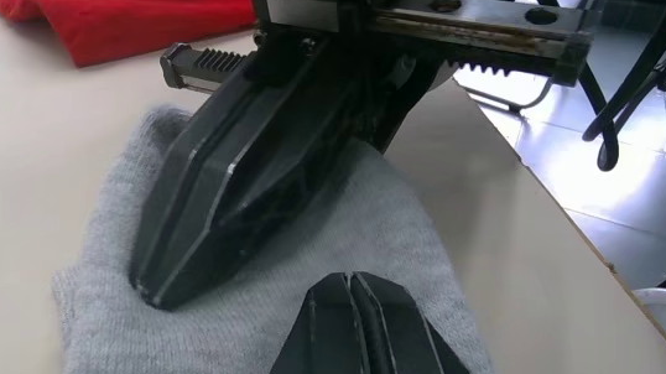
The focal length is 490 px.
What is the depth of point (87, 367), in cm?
7.8
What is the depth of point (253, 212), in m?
0.103
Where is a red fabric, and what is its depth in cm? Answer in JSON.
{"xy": [103, 21], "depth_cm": 23.3}
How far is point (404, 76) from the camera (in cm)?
14.6
